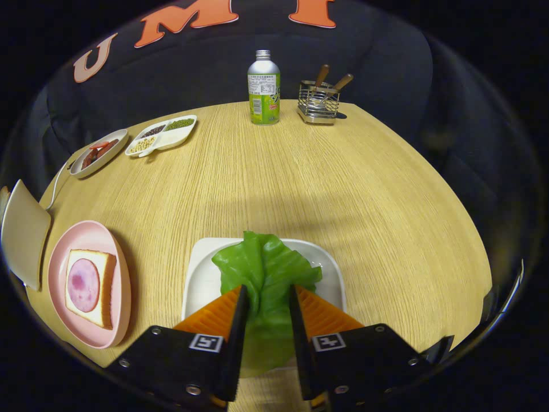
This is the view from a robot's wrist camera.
* **depth of the white divided dish at 186,128:** 13.3 inches
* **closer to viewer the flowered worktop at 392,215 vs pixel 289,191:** not visible
* **pixel of the leafy greens:** 265,275
* **closer one (pixel 194,303, pixel 366,125):** pixel 194,303
* **worktop (x, y):** 298,183
* **pixel of the white square tray:** 201,275
